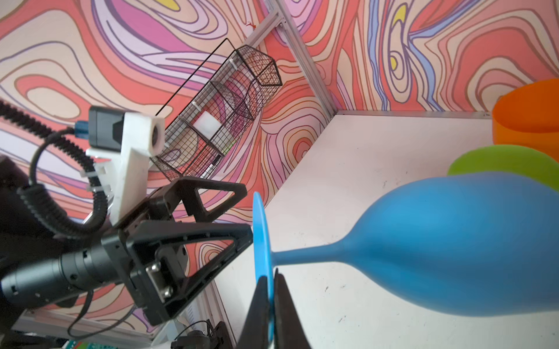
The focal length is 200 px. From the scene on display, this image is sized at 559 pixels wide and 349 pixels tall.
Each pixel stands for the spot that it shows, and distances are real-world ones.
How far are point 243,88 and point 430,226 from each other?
59.0 centimetres

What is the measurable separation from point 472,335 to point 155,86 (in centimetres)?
74.9

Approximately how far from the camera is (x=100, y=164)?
16.5 cm

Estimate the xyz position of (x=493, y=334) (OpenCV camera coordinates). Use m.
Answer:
(0.294, 0.194, 0.254)

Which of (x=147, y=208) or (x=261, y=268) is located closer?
(x=261, y=268)

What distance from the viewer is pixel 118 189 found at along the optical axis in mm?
156

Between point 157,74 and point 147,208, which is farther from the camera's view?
point 157,74

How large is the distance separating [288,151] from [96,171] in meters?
0.646

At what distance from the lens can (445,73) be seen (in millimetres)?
443

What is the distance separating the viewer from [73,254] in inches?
6.38

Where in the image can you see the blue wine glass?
[453, 247]

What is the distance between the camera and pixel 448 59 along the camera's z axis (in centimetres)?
42.1

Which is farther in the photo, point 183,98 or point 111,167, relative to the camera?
point 183,98

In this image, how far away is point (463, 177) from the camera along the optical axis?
0.121m

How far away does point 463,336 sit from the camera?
267mm

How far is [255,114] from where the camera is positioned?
25.29 inches

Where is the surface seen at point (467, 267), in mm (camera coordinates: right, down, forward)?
(98, 43, 96)

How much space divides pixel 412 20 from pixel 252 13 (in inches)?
16.32
